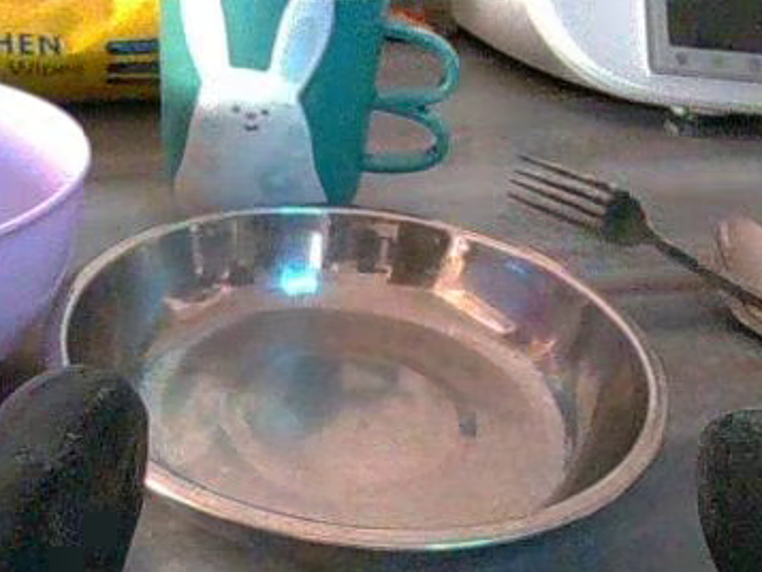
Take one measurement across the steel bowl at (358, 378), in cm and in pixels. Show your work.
True size ~ 15.3 cm
Edge pixels: (52, 340), (664, 417)
Size in the image = sqrt((664 - 52)**2 + (417 - 340)**2) = 617 px
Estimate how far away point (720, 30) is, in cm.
53.4
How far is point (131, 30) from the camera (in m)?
0.396
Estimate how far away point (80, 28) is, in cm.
38.9
